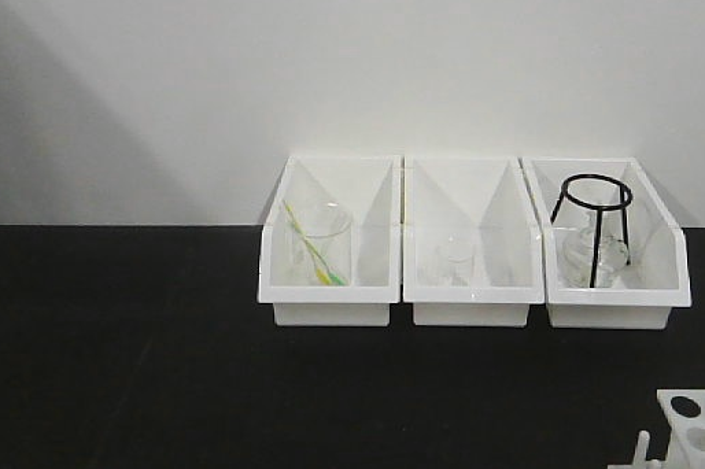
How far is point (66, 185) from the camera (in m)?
0.944
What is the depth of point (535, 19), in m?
0.843
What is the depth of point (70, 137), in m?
0.920
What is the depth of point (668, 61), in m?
0.873
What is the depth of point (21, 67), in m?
0.870
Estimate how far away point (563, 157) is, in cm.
91.1
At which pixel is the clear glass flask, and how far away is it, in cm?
(578, 255), 87.5 cm
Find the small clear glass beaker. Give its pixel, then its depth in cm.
(454, 262), 87.5 cm
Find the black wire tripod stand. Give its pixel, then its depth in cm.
(591, 174), 91.0 cm
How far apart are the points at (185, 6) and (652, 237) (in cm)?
64.0
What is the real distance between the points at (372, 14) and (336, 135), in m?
0.172
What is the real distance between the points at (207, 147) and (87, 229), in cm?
22.6
